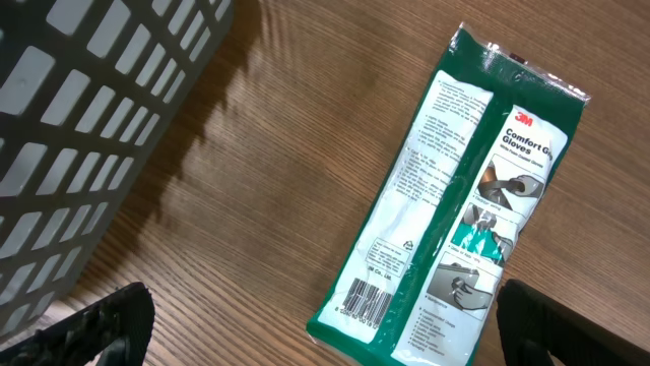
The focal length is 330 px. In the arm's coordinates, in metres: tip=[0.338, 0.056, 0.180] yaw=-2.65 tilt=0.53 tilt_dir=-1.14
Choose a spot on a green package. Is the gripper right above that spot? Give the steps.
Green package: at (400, 315)
Spot straight below the gripper: (317, 239)
Offset right in the picture ≈ 0.068 m
Offset up in the picture ≈ -0.061 m
Picture right, in the arm's axes = (cos(yaw), sin(yaw)) = (cos(-2.65), sin(-2.65)) = (-0.882, -0.472)
Picture up, in the arm's axes = (-sin(yaw), cos(yaw)) = (0.472, -0.882)
Move = offset right · picture right + offset up · picture up = 0.068 · (-0.882, -0.472) + (-0.061) · (0.472, -0.882) = (-0.089, 0.022) m
Goal = tip + move = (0.338, 0.056) + (-0.089, 0.022) = (0.249, 0.078) m
Distance to move = √((-0.089)² + 0.022²) = 0.092 m
Lined up (within 0.02 m)? 0.092 ≥ 0.02, so no
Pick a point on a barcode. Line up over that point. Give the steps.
Barcode: at (367, 301)
Spot straight below the gripper: (317, 239)
Offset right in the picture ≈ 0.041 m
Offset up in the picture ≈ -0.049 m
Picture right, in the arm's axes = (cos(yaw), sin(yaw)) = (cos(-2.65), sin(-2.65)) = (-0.882, -0.472)
Picture up, in the arm's axes = (-sin(yaw), cos(yaw)) = (0.472, -0.882)
Move = offset right · picture right + offset up · picture up = 0.041 · (-0.882, -0.472) + (-0.049) · (0.472, -0.882) = (-0.059, 0.024) m
Goal = tip + move = (0.338, 0.056) + (-0.059, 0.024) = (0.279, 0.080) m
Distance to move = √((-0.059)² + 0.024²) = 0.064 m
Lined up before moving (within 0.02 m)? 0.064 ≥ 0.02, so no
